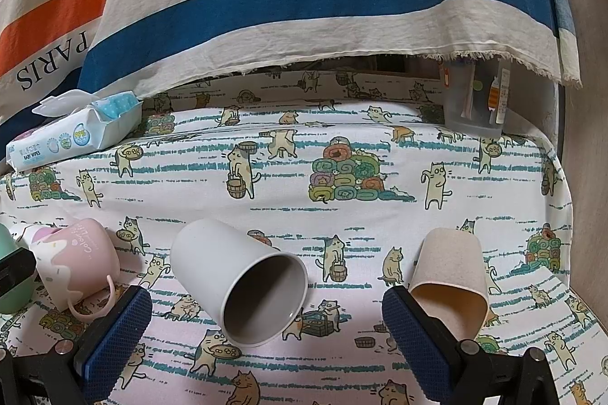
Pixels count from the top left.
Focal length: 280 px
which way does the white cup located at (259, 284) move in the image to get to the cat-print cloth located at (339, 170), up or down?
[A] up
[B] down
A

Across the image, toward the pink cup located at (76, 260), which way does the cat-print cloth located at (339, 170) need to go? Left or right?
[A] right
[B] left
B

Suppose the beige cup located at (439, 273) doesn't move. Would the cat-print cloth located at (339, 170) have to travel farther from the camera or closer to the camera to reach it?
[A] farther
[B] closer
B

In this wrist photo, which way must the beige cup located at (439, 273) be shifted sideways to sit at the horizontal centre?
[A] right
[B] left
B

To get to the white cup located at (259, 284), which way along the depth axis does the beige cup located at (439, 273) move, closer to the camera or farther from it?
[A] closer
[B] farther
B

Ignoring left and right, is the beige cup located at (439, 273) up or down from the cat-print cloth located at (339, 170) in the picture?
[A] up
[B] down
B

